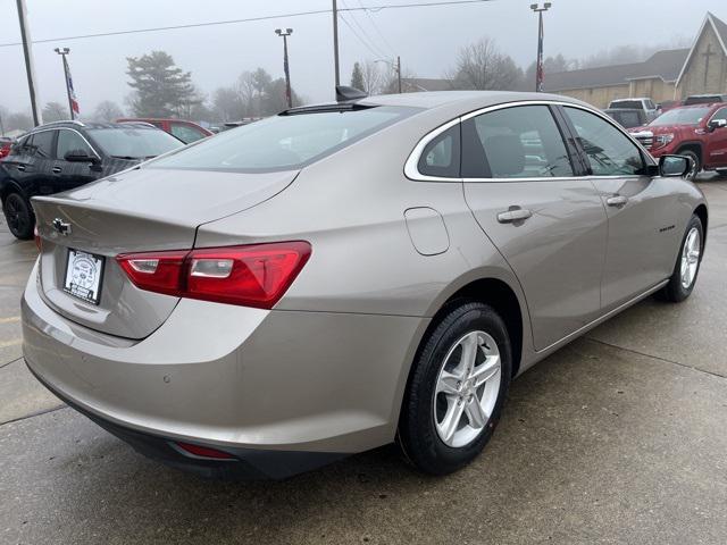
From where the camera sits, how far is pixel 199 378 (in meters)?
1.75

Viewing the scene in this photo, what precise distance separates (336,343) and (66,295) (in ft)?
3.69

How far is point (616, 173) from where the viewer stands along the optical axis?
11.5 feet

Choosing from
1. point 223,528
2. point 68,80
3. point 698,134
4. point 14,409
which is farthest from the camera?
point 68,80

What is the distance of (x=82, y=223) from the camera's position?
212cm

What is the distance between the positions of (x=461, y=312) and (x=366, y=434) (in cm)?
61

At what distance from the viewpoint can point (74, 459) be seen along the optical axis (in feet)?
8.80

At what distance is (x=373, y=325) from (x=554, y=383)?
178cm

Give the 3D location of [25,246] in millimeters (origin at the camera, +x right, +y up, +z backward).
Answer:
(-4702, 356, -8219)

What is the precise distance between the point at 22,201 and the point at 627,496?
876cm

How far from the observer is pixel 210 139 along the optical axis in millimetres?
3211

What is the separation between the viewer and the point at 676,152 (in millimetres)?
12320

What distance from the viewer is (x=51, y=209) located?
91.1 inches

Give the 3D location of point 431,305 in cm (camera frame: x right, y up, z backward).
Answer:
(24, -12, -212)

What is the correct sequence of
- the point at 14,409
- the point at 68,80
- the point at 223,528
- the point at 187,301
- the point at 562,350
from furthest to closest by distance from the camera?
the point at 68,80 → the point at 562,350 → the point at 14,409 → the point at 223,528 → the point at 187,301

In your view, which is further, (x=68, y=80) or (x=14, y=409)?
(x=68, y=80)

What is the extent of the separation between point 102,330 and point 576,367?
266 cm

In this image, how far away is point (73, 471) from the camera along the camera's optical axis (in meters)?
2.59

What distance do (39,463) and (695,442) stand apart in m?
2.96

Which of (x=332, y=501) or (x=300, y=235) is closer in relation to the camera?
(x=300, y=235)

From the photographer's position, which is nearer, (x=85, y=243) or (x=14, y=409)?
(x=85, y=243)

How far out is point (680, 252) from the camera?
14.1 feet

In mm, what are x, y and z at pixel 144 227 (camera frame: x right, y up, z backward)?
(-702, 144, -1896)
